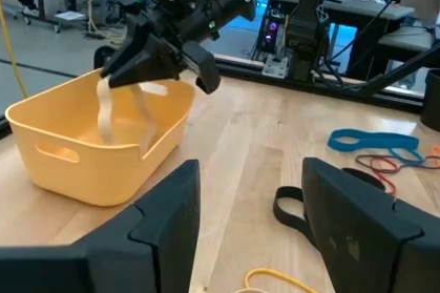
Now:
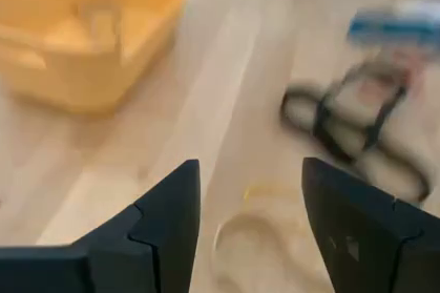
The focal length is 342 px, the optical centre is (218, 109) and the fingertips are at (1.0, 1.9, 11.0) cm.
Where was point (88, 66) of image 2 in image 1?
[116, 159]
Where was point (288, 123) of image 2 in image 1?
[281, 220]
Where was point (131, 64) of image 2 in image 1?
[148, 161]
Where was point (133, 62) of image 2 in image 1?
[151, 159]
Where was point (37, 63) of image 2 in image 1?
[72, 156]
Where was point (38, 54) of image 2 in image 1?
[74, 149]
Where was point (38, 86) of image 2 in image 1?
[67, 179]
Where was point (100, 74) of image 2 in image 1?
[123, 166]
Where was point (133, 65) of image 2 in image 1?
[151, 162]
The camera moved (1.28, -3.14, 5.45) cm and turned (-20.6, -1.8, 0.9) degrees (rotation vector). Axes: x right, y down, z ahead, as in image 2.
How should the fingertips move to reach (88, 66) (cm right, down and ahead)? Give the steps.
Same point in image 1: (116, 159)
Lens distortion: small
With the camera's turn undone = (116, 159) rotated by (20.6, 1.8, -0.9) degrees = (126, 36)
Shift in x = 126 - 88 = 38 px
Pixels from centre = 126 - 218 = -92 px
Depth = (focal length * move right - pixels from centre * move ahead) / shift = (342 * 1.28 - (-92) * 5.45) / 38 = (437.76 - (-501.4)) / 38 = 939.16 / 38 = 24.7 cm
Right of the camera = (x - centre x) * depth / focal length = (88 - 218) * 24.7 / 342 = -9.4 cm
Down from the camera = (y - centre y) * depth / focal length = (66 - 109) * 24.7 / 342 = -3.1 cm
Offset = (right, down, depth) - fingertips = (-9.4, -3.1, 24.7) - (1.0, 1.9, 11.0) = (-10.4, -5.0, 13.7) cm
Between the fingers? no
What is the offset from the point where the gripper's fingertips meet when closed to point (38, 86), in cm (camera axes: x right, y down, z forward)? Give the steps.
Same point in image 1: (67, 179)
Lens distortion: small
With the camera's turn undone = (67, 179) rotated by (20.6, 1.8, -0.9) degrees = (81, 57)
Shift in x = 81 - 38 = 43 px
Pixels from centre = 81 - 218 = -137 px
Depth = (focal length * move right - pixels from centre * move ahead) / shift = (342 * 1.28 - (-137) * 5.45) / 43 = (437.76 - (-746.65)) / 43 = 1184.41 / 43 = 27.5 cm
Right of the camera ≈ -14.7 cm
Down from the camera ≈ -1.9 cm
Offset = (right, down, depth) - fingertips = (-14.7, -1.9, 27.5) - (1.0, 1.9, 11.0) = (-15.7, -3.8, 16.5) cm
Between the fingers? no
